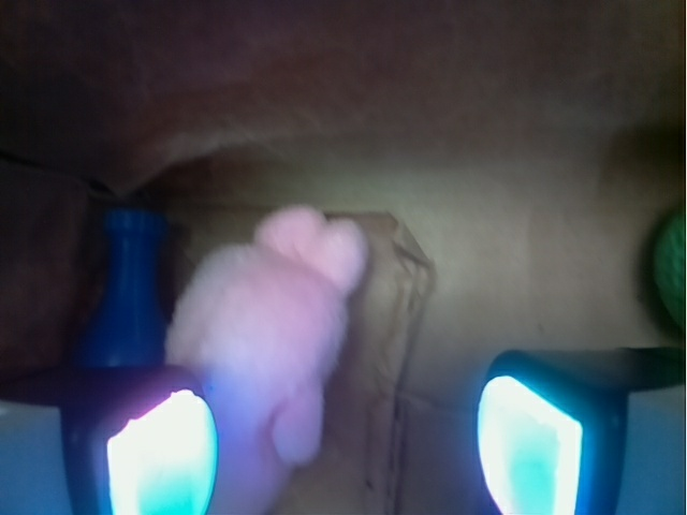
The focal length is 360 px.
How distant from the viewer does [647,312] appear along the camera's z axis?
0.088 m

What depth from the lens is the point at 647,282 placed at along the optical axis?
89 mm
